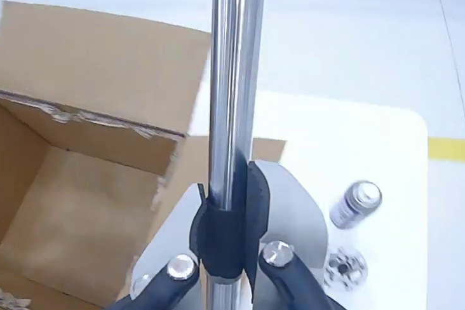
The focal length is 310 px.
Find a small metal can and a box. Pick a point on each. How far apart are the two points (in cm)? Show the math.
Small metal can: pixel (362, 198), depth: about 37.4 cm
Box: pixel (14, 202), depth: about 49.6 cm
Offset across the image: about 51.1 cm
Depth offset = 49.6 - 37.4 = 12.2 cm
Distance = sqrt(offset across the image^2 + depth offset^2) = sqrt(51.1^2 + 12.2^2) = 52.5 cm
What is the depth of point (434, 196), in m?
1.05
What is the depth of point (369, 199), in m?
0.37
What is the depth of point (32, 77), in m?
0.40
